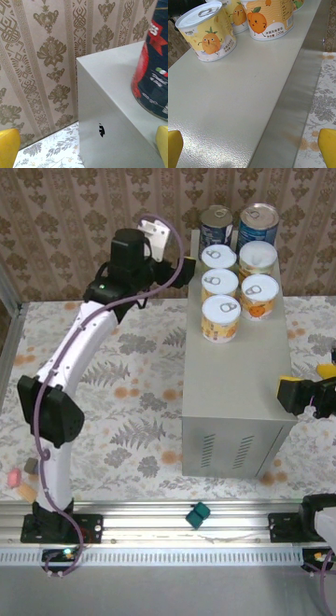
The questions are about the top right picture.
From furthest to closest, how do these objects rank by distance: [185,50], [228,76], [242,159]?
[185,50] → [228,76] → [242,159]

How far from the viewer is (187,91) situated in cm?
18.4

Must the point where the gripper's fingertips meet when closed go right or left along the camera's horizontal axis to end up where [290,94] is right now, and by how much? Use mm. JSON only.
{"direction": "right", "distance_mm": 49}

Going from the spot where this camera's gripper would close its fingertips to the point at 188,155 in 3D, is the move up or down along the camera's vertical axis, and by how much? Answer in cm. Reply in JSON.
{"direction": "down", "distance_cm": 3.0}

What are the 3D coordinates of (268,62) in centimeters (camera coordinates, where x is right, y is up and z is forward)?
(2.1, 2.8, 17.7)

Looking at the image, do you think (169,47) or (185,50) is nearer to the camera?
(169,47)

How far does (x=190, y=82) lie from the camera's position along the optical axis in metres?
0.195

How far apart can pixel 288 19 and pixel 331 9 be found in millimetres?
452

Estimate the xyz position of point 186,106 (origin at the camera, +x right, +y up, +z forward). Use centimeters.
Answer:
(-8.1, -2.8, 16.6)

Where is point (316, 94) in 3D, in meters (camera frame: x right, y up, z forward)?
(0.242, -0.038, 0.519)

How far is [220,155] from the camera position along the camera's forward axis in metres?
0.116

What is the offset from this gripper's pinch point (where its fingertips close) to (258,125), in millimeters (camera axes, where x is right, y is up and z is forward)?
(7, -2, 31)

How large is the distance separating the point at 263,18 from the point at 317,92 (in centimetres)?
42.7

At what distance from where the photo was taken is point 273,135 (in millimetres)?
148

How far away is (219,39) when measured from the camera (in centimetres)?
19.5

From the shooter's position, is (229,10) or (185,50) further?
(185,50)

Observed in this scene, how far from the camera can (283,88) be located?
0.475ft

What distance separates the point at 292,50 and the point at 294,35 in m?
0.035

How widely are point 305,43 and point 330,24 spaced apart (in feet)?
1.565

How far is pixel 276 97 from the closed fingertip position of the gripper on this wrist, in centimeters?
5.6

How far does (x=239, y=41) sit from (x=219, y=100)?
4.78 inches

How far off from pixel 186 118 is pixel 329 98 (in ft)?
1.609

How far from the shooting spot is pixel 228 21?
0.210m

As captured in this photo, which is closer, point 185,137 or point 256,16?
point 185,137

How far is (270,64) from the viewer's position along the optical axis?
0.567 feet

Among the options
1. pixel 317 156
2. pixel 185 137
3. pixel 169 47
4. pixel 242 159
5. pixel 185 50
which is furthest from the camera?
pixel 185 50

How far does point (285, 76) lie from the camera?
0.154m
